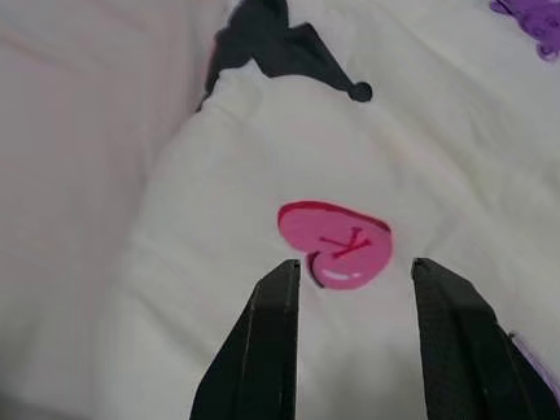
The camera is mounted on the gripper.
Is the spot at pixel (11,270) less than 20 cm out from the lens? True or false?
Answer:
False
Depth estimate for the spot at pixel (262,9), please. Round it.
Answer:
~37 cm
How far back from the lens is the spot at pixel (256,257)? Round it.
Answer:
~25 cm
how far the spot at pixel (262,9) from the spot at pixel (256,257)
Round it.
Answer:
~21 cm
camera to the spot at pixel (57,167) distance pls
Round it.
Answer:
~41 cm
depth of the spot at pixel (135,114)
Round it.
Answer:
~42 cm
